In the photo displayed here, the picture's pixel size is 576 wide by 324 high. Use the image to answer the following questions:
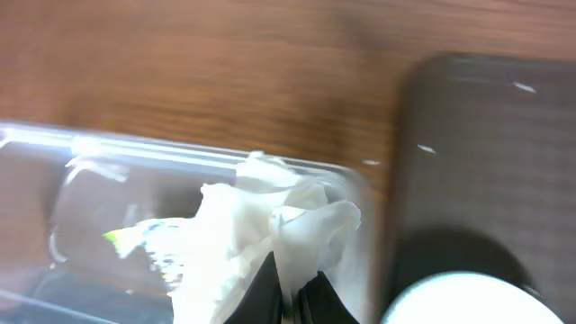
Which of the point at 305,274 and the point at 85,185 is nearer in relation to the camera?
the point at 305,274

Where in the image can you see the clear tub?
[54,145]

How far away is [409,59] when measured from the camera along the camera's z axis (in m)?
0.27

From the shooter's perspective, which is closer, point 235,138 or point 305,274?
point 305,274

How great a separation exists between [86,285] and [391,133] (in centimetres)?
32.1

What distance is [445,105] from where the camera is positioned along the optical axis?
10.14 inches

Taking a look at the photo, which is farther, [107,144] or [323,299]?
[107,144]

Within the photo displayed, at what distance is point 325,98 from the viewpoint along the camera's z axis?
10.99 inches

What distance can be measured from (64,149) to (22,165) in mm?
54

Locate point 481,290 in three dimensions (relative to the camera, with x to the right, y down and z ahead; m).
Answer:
(0.127, 0.085, 0.193)

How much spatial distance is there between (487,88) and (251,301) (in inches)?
11.06

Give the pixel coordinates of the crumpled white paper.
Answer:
[271,226]

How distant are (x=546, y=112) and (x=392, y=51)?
138 millimetres

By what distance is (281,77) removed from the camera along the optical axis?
0.956ft

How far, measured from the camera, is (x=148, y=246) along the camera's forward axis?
270 millimetres

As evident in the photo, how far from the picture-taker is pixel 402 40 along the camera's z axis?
0.28m

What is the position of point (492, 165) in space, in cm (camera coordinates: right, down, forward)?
(16.8, 0.2, 24.1)

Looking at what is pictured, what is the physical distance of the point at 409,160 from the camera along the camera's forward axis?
253 millimetres

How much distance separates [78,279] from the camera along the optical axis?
28.2cm
